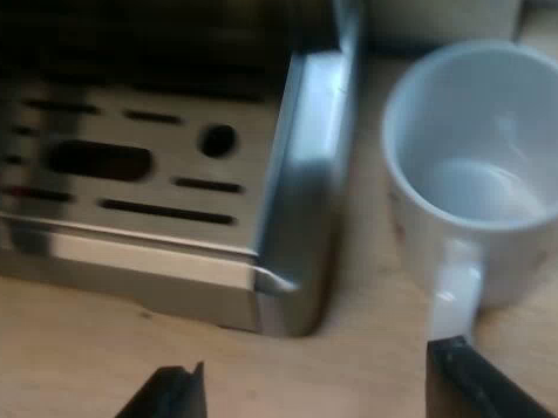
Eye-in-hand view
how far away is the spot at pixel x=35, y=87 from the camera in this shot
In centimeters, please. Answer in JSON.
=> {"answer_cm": 36.8}
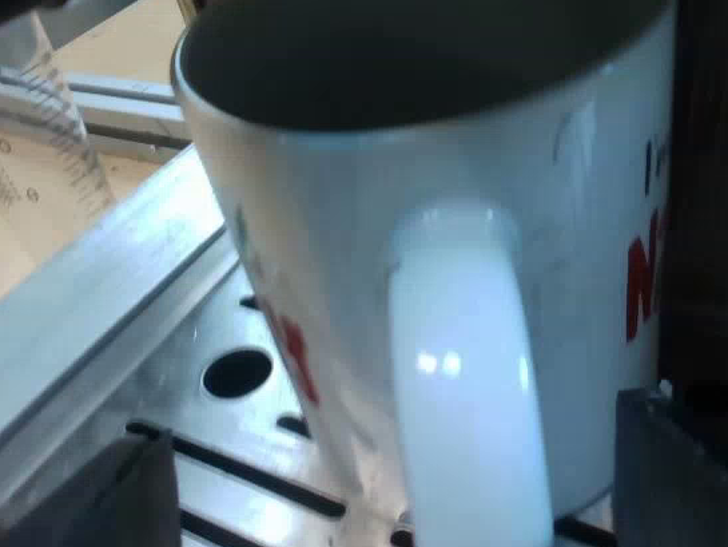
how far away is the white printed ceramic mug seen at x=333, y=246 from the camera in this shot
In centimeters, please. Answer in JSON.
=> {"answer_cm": 11.7}
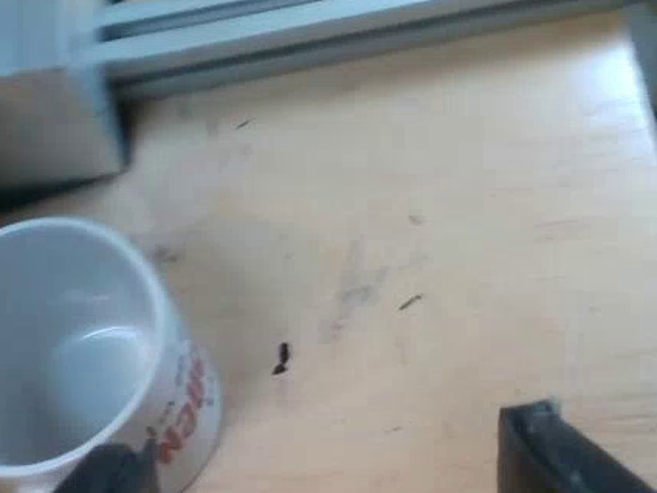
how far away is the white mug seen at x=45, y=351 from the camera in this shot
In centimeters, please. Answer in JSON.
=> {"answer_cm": 36.2}
